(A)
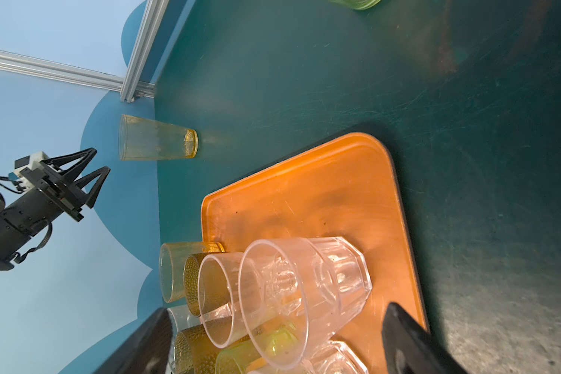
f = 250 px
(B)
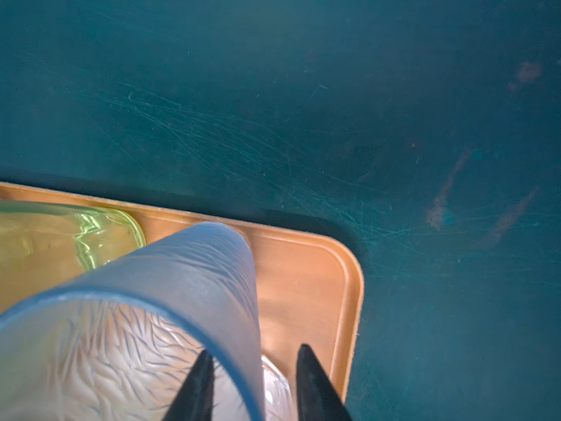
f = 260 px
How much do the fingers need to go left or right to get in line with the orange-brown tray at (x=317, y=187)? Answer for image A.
53 mm to the right
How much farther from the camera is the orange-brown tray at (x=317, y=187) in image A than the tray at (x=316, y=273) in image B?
70 mm
